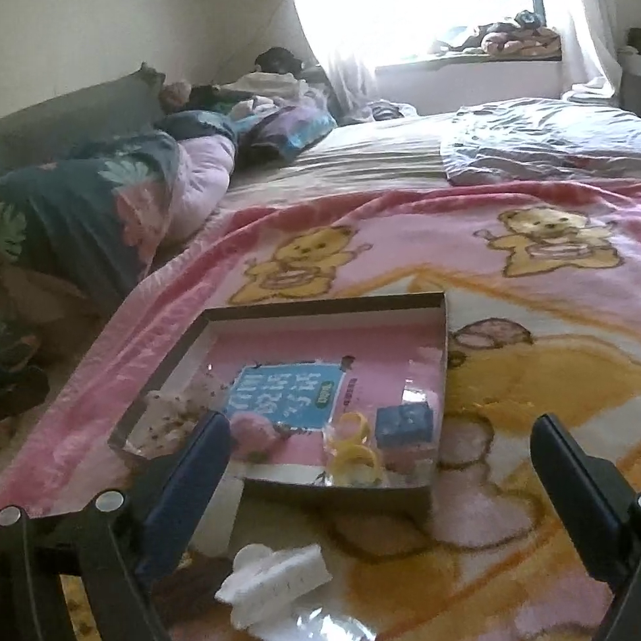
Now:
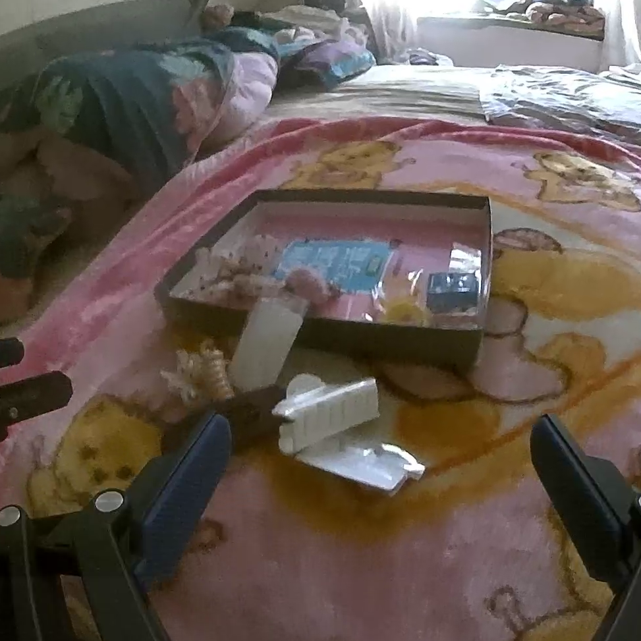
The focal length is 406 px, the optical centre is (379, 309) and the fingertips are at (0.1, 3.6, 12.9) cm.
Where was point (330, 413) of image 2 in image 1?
[274, 591]
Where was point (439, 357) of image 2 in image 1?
[392, 508]
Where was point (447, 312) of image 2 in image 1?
[401, 448]
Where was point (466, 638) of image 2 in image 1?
out of view
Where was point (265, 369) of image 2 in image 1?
[215, 537]
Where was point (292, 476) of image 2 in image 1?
out of view
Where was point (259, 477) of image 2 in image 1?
out of view
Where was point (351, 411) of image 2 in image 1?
[297, 583]
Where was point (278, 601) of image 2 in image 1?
out of view
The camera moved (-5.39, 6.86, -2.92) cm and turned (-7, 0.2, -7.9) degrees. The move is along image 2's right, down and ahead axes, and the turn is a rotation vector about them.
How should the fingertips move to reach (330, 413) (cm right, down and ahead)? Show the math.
In image 1: (274, 591)
Lens distortion: too large to triangulate
Depth by eye ≈ 24.0 cm
Right of the camera ≈ -3.0 cm
Down from the camera ≈ 6.3 cm
Offset = (right, down, depth) - fingertips = (-3.0, 6.3, 24.0) - (0.1, 3.6, 12.9) = (-3.1, 2.7, 11.1) cm
Would closing now pinch that exact spot? no
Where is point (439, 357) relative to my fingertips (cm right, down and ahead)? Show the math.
In image 1: (392, 508)
Lens distortion: too large to triangulate
Depth by eye ≈ 29.8 cm
Right of the camera = (x - centre x) · depth / focal length = (439 - 379) · 29.8 / 406 = 4.4 cm
Down from the camera = (y - centre y) · depth / focal length = (357 - 309) · 29.8 / 406 = 3.5 cm
Offset = (right, down, depth) - fingertips = (4.4, 3.5, 29.8) - (0.1, 3.6, 12.9) = (4.3, -0.1, 16.9) cm
Would closing now pinch that exact spot? no
